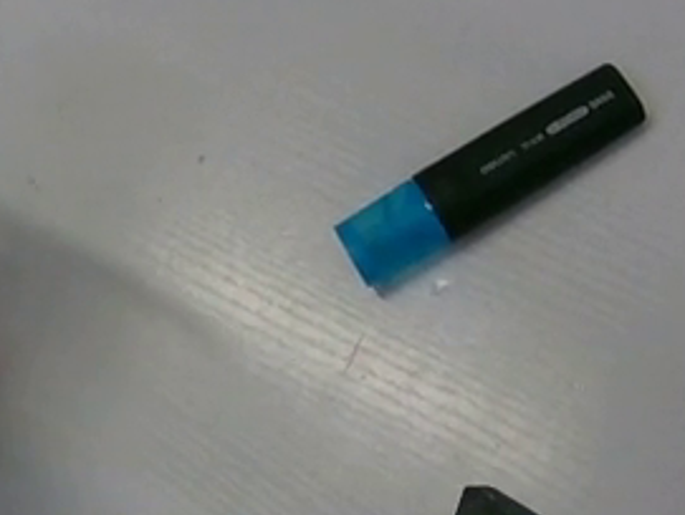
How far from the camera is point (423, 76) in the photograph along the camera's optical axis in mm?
372

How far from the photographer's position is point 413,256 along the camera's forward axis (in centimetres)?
34.4

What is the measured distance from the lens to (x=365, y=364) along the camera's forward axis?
34.7 cm

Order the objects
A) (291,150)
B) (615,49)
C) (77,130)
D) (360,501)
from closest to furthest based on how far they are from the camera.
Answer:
(360,501) → (615,49) → (291,150) → (77,130)

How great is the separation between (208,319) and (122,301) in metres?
0.038

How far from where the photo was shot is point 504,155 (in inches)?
13.38

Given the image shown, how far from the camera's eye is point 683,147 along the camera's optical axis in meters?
0.339

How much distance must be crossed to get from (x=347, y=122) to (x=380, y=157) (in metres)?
0.020

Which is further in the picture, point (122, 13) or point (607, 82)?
point (122, 13)

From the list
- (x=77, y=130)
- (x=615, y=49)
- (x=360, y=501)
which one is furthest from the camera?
(x=77, y=130)

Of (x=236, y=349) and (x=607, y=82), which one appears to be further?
(x=236, y=349)

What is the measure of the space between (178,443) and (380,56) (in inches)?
6.32

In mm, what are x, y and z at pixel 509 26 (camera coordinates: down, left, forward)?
(-80, -57, 368)

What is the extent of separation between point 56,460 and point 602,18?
0.830ft

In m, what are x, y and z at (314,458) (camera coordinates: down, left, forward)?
(0.070, 0.010, 0.342)

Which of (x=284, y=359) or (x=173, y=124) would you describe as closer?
(x=284, y=359)

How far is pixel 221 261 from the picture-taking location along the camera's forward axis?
37.5cm

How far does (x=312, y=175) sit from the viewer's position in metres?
0.374

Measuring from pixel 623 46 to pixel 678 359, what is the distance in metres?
0.108

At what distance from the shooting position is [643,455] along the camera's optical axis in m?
0.314

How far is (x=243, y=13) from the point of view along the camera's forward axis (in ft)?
1.321

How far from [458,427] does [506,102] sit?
4.50 inches

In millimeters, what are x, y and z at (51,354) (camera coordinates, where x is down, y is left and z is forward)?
(38, 116, 384)
